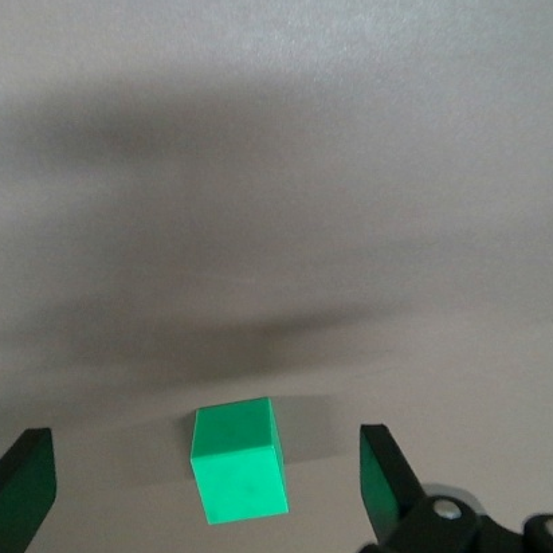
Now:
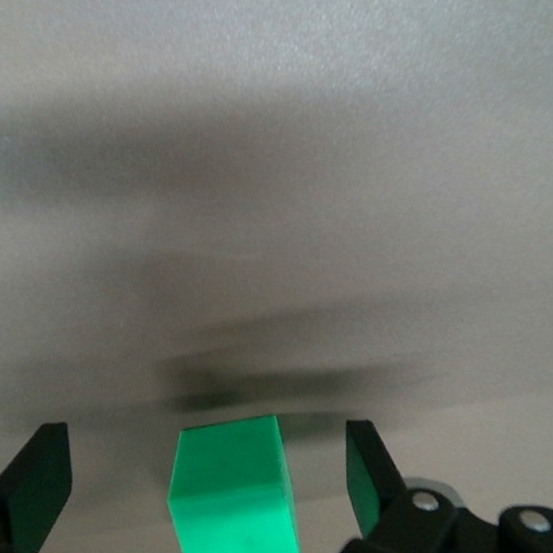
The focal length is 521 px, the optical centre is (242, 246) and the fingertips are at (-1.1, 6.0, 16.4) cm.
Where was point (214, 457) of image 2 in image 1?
[225, 425]
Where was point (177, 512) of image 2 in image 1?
[197, 467]
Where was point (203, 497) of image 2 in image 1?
[216, 456]
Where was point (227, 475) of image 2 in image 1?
[235, 438]
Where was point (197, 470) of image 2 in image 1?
[211, 437]
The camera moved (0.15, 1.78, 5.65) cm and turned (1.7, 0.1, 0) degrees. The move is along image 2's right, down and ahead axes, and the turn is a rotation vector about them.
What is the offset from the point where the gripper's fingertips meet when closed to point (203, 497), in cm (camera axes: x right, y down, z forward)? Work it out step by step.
Same point in image 1: (216, 456)
Lens distortion: small
With the camera's turn undone = (216, 456) rotated by (-1.7, -0.1, 0) degrees = (215, 474)
Parallax in y = 474 - 497 = -23 px
Pixels from centre = 474 - 246 = 228 px
Depth = (focal length · move down - pixels from centre · move ahead) / parallax = (521 · 1.78 - 228 · 5.65) / (-23) = (927.38 - 1288.2) / (-23) = -360.82 / (-23) = 15.7 cm
Right of the camera = (x - centre x) · depth / focal length = (203 - 242) · 15.7 / 521 = -1.2 cm
Down from the camera = (y - centre y) · depth / focal length = (497 - 246) · 15.7 / 521 = 7.6 cm
Offset = (right, down, depth) - fingertips = (-1.2, 7.6, 15.7) - (-1.1, 6.0, 16.4) = (-0.1, 1.6, -0.7) cm
Between the fingers? maybe
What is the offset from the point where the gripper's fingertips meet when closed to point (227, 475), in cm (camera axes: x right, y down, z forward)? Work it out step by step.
Same point in image 1: (235, 438)
Lens distortion: small, but the shift is too small to rely on once the turn is undone
Depth ≈ 15.7 cm
Right of the camera = (x - centre x) · depth / focal length = (227 - 242) · 15.7 / 521 = -0.5 cm
Down from the camera = (y - centre y) · depth / focal length = (475 - 246) · 15.7 / 521 = 6.9 cm
Offset = (right, down, depth) - fingertips = (-0.5, 6.9, 15.7) - (-1.1, 6.0, 16.4) = (0.6, 0.9, -0.7) cm
Between the fingers? yes
